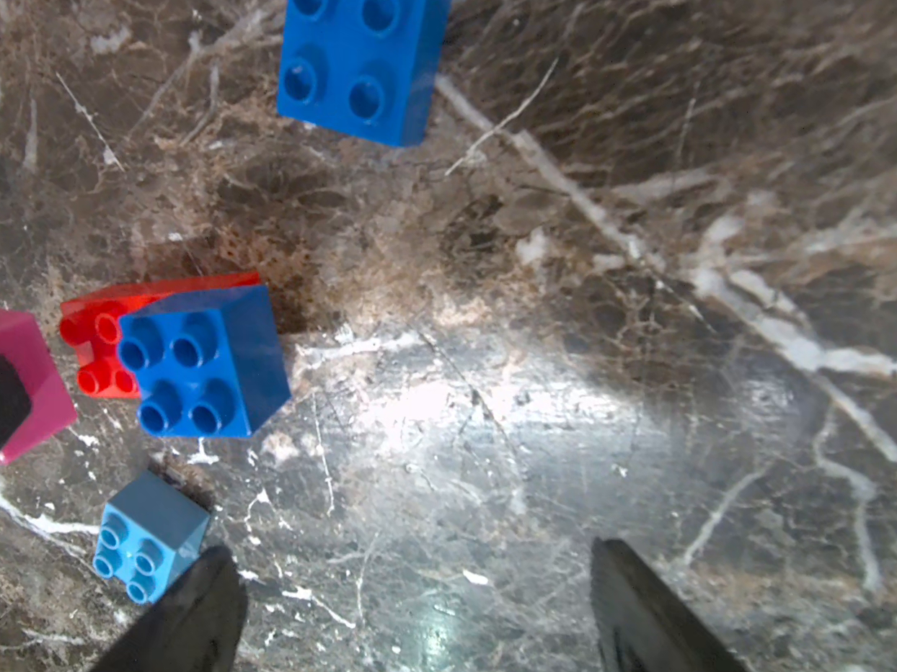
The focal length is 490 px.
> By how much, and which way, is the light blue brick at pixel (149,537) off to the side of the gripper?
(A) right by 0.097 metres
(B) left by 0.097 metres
(B)
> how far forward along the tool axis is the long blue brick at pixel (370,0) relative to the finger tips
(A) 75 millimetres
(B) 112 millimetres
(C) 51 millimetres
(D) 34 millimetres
(C)
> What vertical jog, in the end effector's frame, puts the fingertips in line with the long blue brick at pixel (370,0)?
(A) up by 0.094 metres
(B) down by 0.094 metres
(A)
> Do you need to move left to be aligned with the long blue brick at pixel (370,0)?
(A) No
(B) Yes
(B)
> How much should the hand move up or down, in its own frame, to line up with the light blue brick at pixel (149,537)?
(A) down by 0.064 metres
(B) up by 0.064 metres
(A)
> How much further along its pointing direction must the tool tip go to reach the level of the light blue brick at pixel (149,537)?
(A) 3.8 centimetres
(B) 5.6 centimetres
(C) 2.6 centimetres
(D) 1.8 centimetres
(B)
